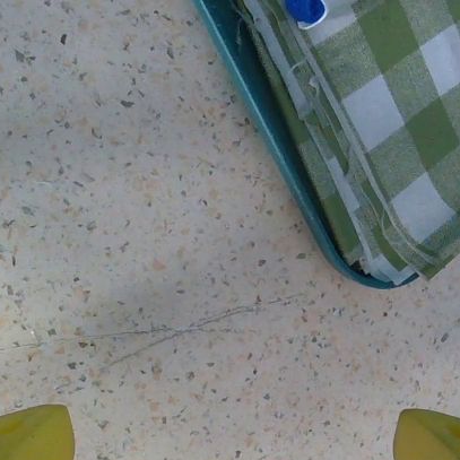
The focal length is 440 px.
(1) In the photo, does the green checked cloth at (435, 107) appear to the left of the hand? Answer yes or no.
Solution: No
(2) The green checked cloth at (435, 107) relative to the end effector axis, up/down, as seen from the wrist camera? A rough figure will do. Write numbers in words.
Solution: Up: forty-nine millimetres
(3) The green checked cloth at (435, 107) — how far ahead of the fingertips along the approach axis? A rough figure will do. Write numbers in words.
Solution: One hundred forty-four millimetres
